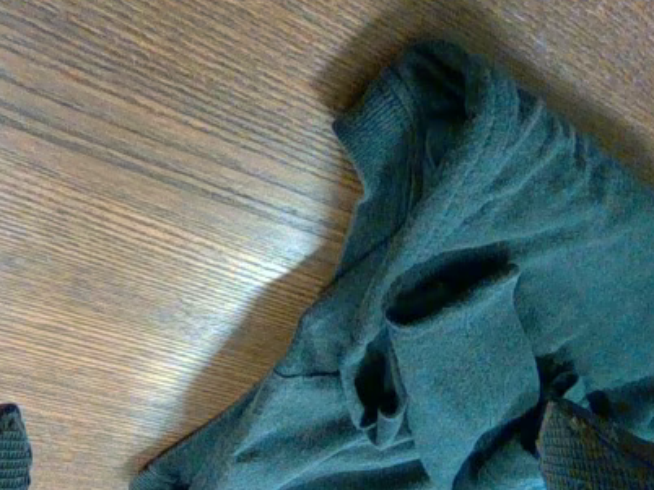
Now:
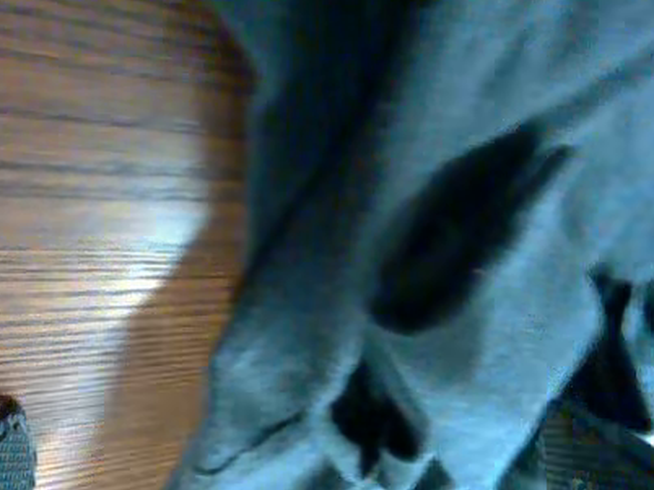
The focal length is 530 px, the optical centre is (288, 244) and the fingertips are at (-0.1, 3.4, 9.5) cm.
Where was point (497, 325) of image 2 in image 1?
[456, 348]
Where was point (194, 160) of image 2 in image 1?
[324, 216]
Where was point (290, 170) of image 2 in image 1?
[371, 235]
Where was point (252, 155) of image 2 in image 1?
[353, 222]
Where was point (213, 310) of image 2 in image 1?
[310, 295]
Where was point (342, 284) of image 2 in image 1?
[376, 293]
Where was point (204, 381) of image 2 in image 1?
[295, 327]
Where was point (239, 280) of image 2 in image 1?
[327, 284]
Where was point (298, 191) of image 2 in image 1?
[372, 246]
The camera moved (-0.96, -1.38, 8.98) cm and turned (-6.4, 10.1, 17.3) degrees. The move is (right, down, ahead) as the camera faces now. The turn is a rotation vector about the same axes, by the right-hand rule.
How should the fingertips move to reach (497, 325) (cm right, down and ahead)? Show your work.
In image 1: (456, 348)
Lens distortion: small
With the camera's turn undone = (456, 348) rotated by (6.4, -10.1, -17.3) degrees = (371, 247)
Shift in x = 371 − 497 = -126 px
Pixels from centre = 371 − 288 = 83 px
Depth = (focal length × move right − pixels from centre × move ahead) / shift = (530 × (-0.96) − 83 × 8.98) / (-126) = (-508.8 − 745.34) / (-126) = -1254.14 / (-126) = 10.0 cm
Right of the camera = (x − centre x) × depth / focal length = (497 − 288) × 10.0 / 530 = 3.9 cm
Down from the camera = (y − centre y) × depth / focal length = (325 − 244) × 10.0 / 530 = 1.5 cm
Offset = (right, down, depth) − fingertips = (3.9, 1.5, 10.0) − (-0.1, 3.4, 9.5) = (4.0, -1.9, 0.5) cm
Between the fingers? maybe
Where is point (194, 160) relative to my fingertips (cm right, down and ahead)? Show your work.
In image 1: (324, 216)
Lens distortion: small, but the parallax is too slight for a reliable depth
Depth ≈ 8.6 cm
Right of the camera = (x − centre x) × depth / focal length = (194 − 288) × 8.6 / 530 = -1.5 cm
Down from the camera = (y − centre y) × depth / focal length = (160 − 244) × 8.6 / 530 = -1.4 cm
Offset = (right, down, depth) − fingertips = (-1.5, -1.4, 8.6) − (-0.1, 3.4, 9.5) = (-1.4, -4.8, -0.9) cm
Between the fingers? no
